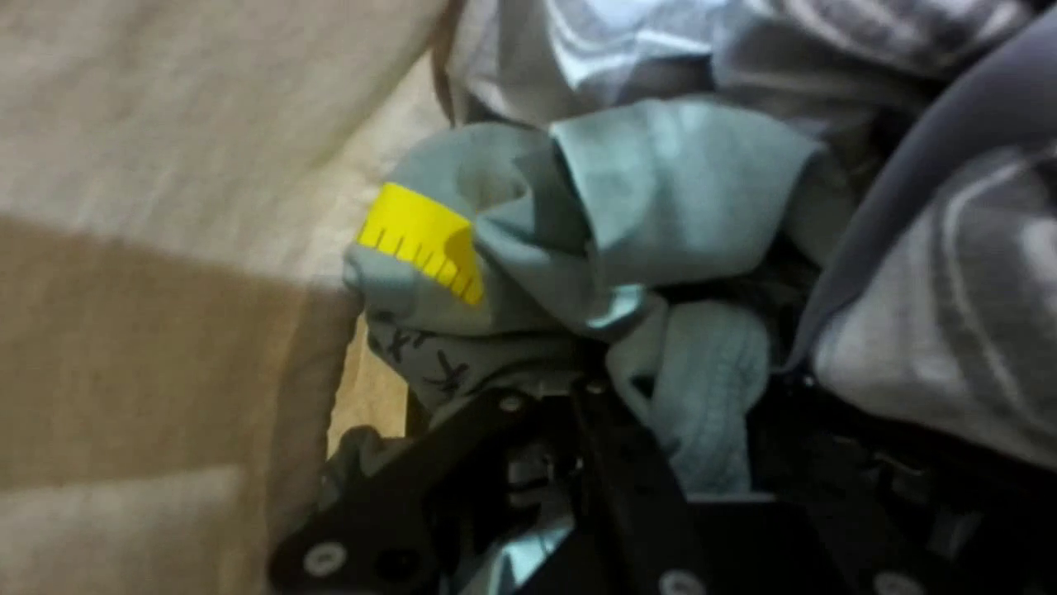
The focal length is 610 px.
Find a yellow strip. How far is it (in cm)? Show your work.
Position in the image: (420, 240)
Endpoints: (371, 208), (477, 266)
Size in the image = sqrt((477 - 371)^2 + (266 - 208)^2) = 121 px
Actual size: about 3.1 cm
Distance = focal length * actual size / size in the image = 610 * 3.1 / 121 = 15.6 cm
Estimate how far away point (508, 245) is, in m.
0.132
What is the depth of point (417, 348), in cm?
15.7
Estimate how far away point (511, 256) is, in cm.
13.2
